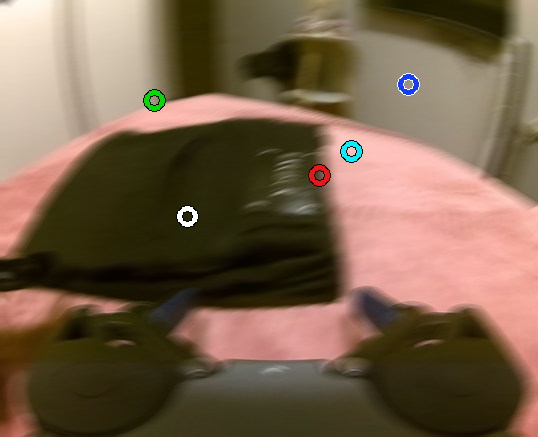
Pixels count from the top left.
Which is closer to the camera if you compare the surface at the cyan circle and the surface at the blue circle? The surface at the cyan circle.
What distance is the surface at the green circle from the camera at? 1.34 meters.
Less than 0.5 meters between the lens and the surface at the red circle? Yes.
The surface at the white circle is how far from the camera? 0.22 meters.
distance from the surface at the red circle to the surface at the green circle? 1.48 meters.
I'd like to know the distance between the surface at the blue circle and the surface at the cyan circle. 1.51 meters.
